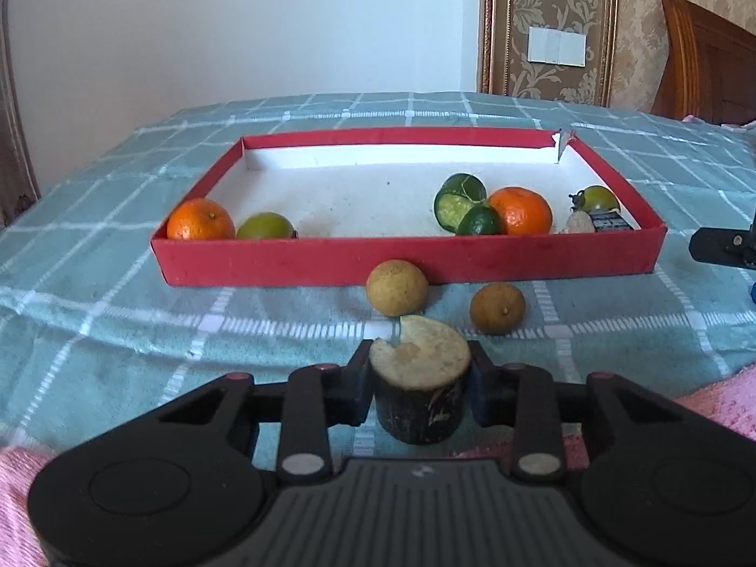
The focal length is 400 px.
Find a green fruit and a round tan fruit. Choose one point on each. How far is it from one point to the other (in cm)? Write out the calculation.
Green fruit: at (263, 226), depth ≈ 20.8 cm
Round tan fruit: at (398, 287), depth ≈ 18.6 cm
Gap across the image ≈ 8.1 cm
Depth gap = 20.8 − 18.6 = 2.2 cm
Total distance = √(gap across the image² + depth gap²) = √(8.1² + 2.2²) = 8.4 cm
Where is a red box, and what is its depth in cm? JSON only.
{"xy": [515, 156], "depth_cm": 37.4}
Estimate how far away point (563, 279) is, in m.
0.227
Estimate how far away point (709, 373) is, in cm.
15.9
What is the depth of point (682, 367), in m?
0.164
